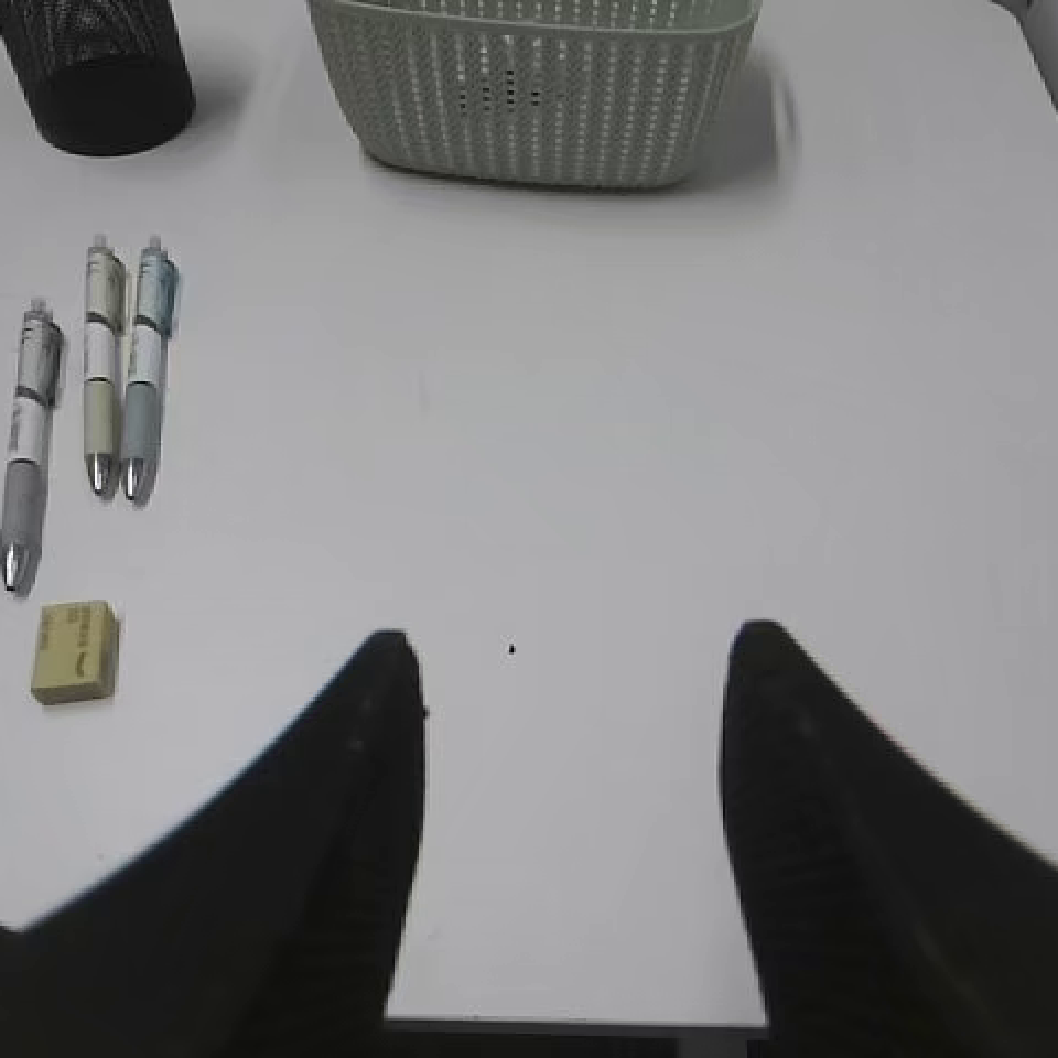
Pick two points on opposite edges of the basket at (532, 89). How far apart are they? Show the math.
Actual size ≈ 17.1 cm
Edges: (336, 95), (724, 95)
Apparent size = 724 - 336 = 388 px
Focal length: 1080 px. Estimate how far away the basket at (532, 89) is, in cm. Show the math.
Distance = focal length × actual size / apparent size = 1080 × 17.1 / 388 = 47.6 cm
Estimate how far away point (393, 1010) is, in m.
0.298
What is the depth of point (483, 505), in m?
0.397
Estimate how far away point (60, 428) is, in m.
0.410
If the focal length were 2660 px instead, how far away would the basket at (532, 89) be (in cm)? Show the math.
Distance = focal length × actual size / apparent size = 2660 × 17.1 / 388 = 117.2 cm
